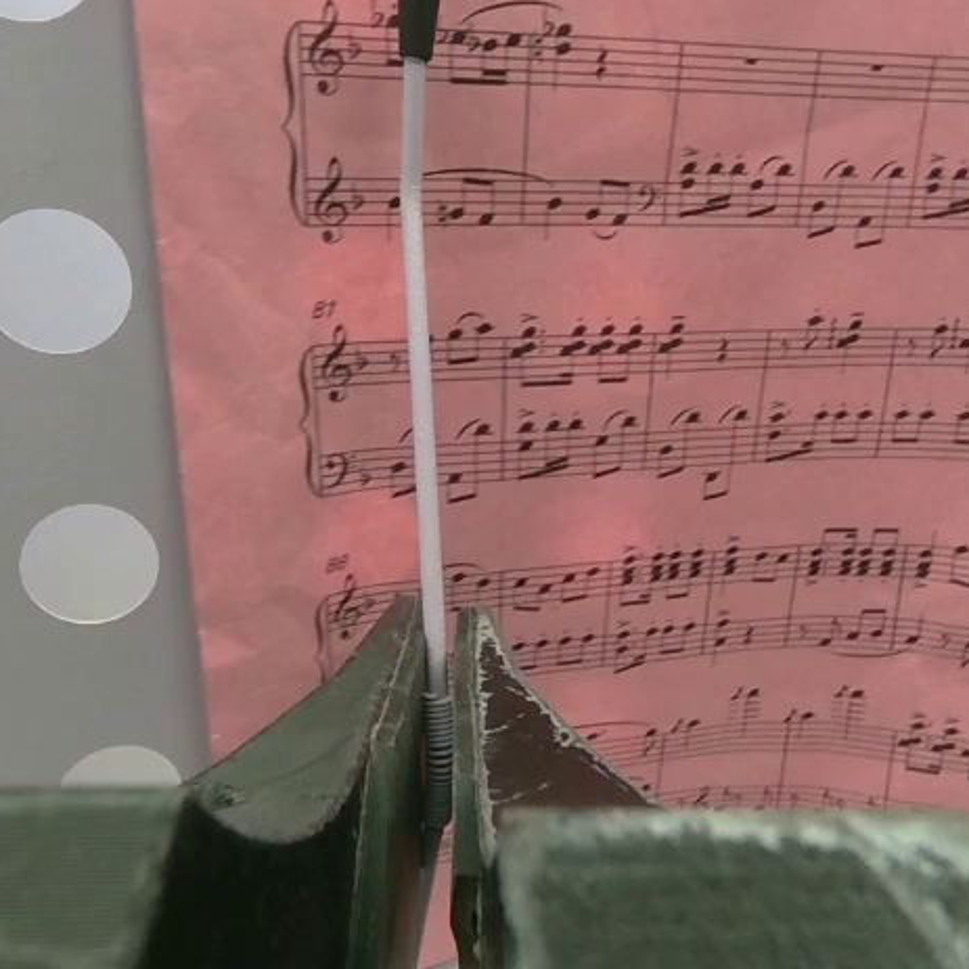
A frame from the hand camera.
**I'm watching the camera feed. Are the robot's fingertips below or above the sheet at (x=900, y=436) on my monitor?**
Below

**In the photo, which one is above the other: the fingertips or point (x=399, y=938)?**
The fingertips

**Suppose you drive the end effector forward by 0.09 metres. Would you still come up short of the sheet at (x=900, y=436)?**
No

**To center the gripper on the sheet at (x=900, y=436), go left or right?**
Right

